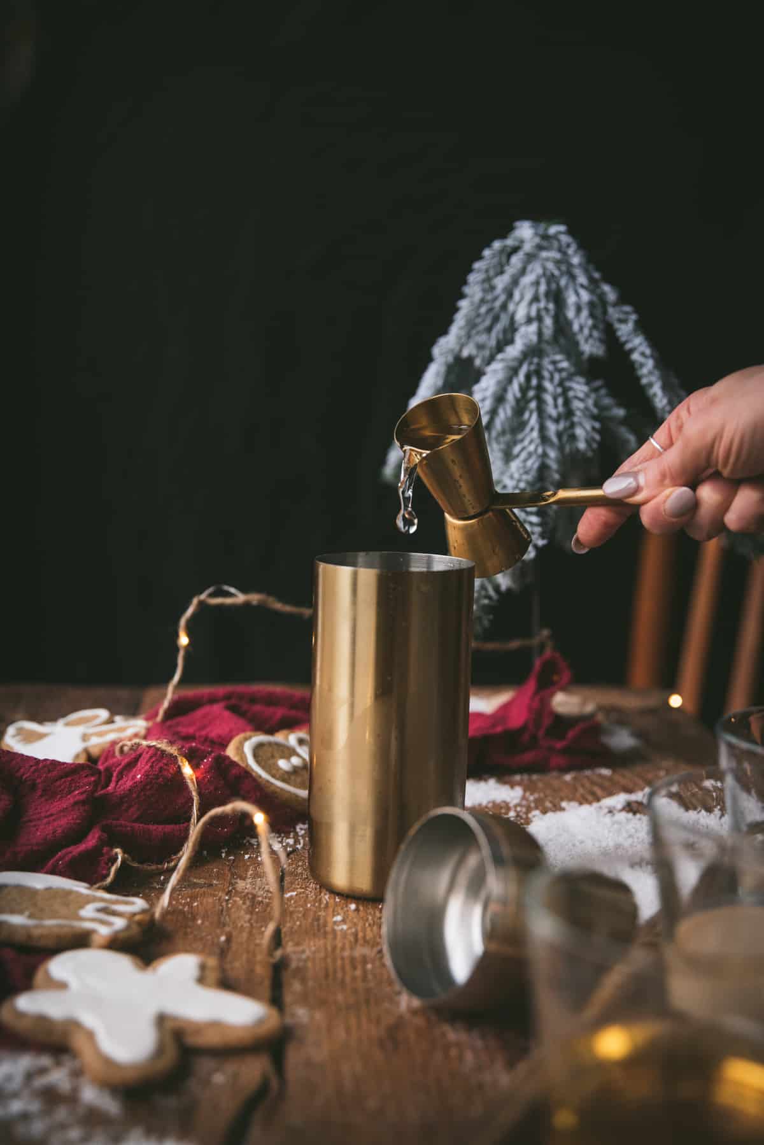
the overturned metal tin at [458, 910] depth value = 680 mm
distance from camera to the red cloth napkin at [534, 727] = 958 mm
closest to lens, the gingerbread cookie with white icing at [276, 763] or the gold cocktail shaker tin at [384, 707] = the gold cocktail shaker tin
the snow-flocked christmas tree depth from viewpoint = 1001 mm
